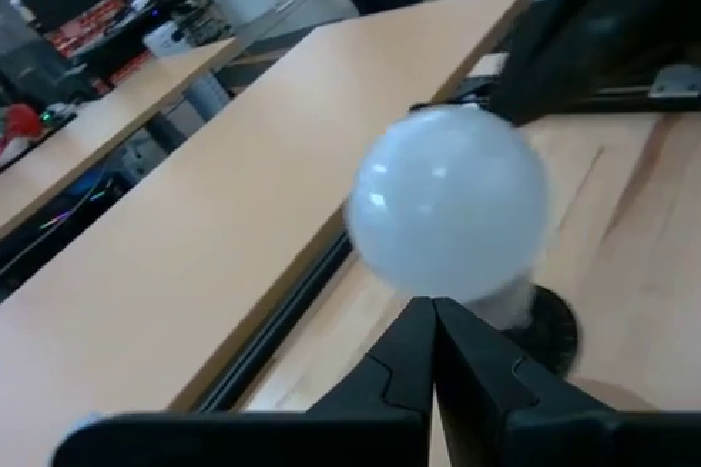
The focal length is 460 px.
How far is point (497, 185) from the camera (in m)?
0.128
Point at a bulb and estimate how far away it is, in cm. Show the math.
Location: (448, 198)
Endpoints: (358, 172), (542, 234)
Span in pixels = sqrt((542 - 358)^2 + (234 - 172)^2) = 194 px
Actual span ≈ 5.6 cm
Depth = focal length * actual span / span in pixels = 460 * 5.6 / 194 = 13.3 cm
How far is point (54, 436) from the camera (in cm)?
59.4
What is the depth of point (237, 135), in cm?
111.4
